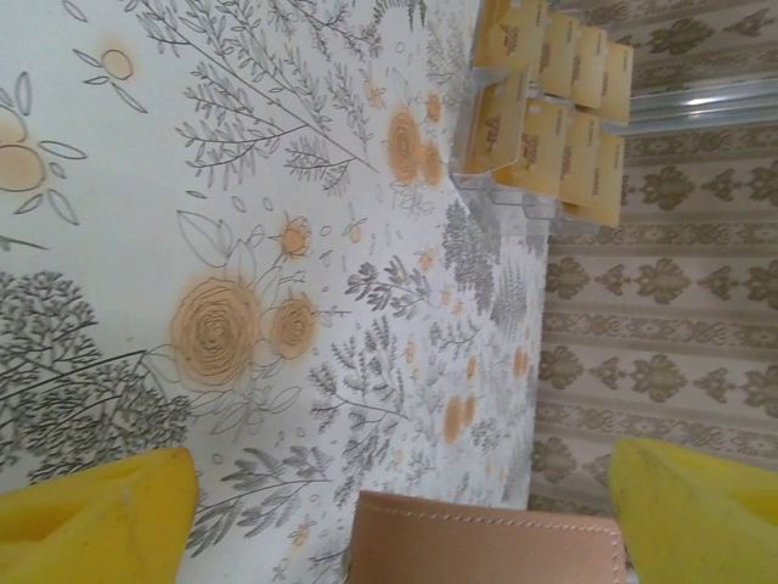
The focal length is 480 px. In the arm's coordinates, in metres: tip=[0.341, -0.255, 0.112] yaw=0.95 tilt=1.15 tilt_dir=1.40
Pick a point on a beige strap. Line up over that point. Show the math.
Beige strap: at (409, 540)
Spot straight below the gripper: (110, 409)
Offset right in the image ≈ 0.009 m
Offset up in the image ≈ -0.022 m
Image right, in the arm's axes = (cos(yaw), sin(yaw)) = (cos(0.95), sin(0.95)) = (0.582, 0.813)
Image up, in the arm's axes = (-sin(yaw), cos(yaw)) = (-0.813, 0.582)
Move = offset right × image right + offset up × image up = 0.009 × (0.582, 0.813) + (-0.022) × (-0.813, 0.582) = (0.023, -0.005) m
Target = tip + move = (0.341, -0.255) + (0.023, -0.005) = (0.364, -0.260) m
Length of the move = √(0.023² + (-0.005)²) = 0.024 m
Already lined up (within 0.02 m)? 0.024 ≥ 0.02, so no
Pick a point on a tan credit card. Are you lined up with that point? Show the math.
Tan credit card: at (557, 57)
Spot straight below the gripper: (110, 409)
Offset right in the image ≈ 0.347 m
Offset up in the image ≈ 0.218 m
Image right, in the arm's axes = (cos(yaw), sin(yaw)) = (cos(0.95), sin(0.95)) = (0.582, 0.813)
Image up, in the arm's axes = (-sin(yaw), cos(yaw)) = (-0.813, 0.582)
Move = offset right × image right + offset up × image up = 0.347 × (0.582, 0.813) + 0.218 × (-0.813, 0.582) = (0.025, 0.409) m
Target = tip + move = (0.341, -0.255) + (0.025, 0.409) = (0.366, 0.154) m
Length of the move = √(0.025² + 0.409²) = 0.410 m
Lined up (within 0.02 m)? 0.410 ≥ 0.02, so no
